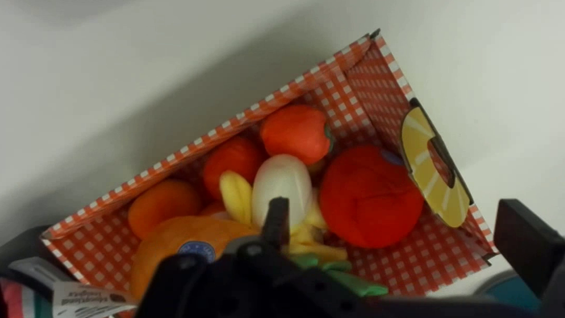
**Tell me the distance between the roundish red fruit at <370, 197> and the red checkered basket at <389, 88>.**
8.0 cm

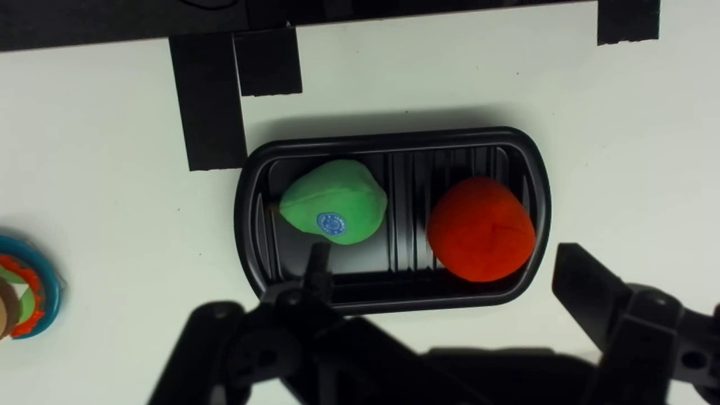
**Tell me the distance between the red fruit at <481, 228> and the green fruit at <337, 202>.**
10.6 cm

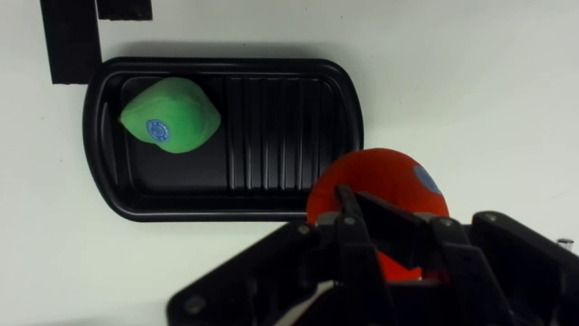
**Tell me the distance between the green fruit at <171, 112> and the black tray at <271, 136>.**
10.1 cm

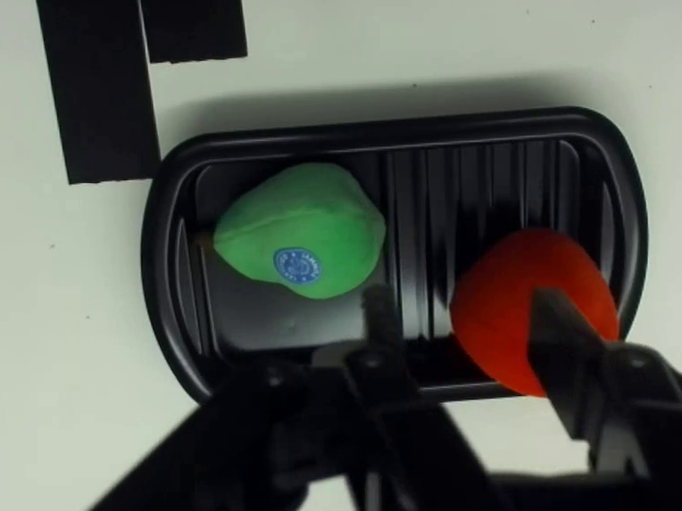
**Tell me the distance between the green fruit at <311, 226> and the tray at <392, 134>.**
6.5 cm

